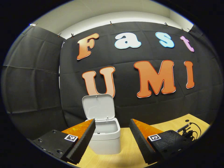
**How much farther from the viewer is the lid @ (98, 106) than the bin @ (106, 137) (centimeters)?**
My estimate is 19.0 cm.

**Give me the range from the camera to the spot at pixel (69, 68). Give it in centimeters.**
I'd say 74.2 cm.

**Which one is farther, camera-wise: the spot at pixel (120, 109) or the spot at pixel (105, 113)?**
The spot at pixel (120, 109), it's more distant.

